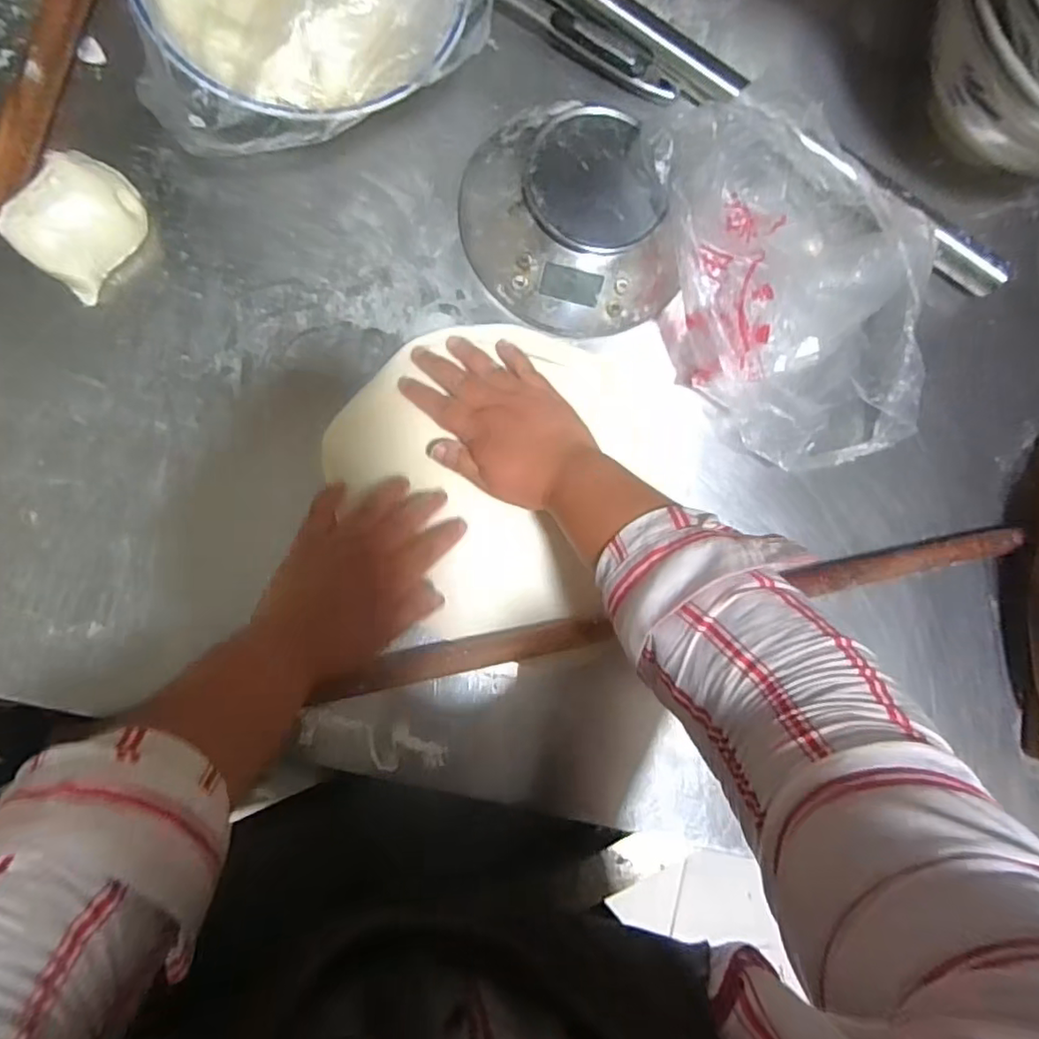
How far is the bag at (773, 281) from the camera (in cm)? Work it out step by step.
Opposite edges: (789, 101), (789, 470)
True size ≈ 29.1 cm
Size in pixels = 470 − 101 = 369 px
Focal length ≈ 610 px
Distance = focal length × true size ÷ size in pixels = 610 × 29.1 ÷ 369 = 48.1 cm
